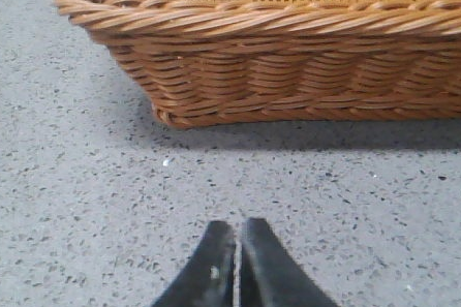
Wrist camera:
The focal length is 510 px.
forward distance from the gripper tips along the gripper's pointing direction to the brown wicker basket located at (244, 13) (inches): 3.4
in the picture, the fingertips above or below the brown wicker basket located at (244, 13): below
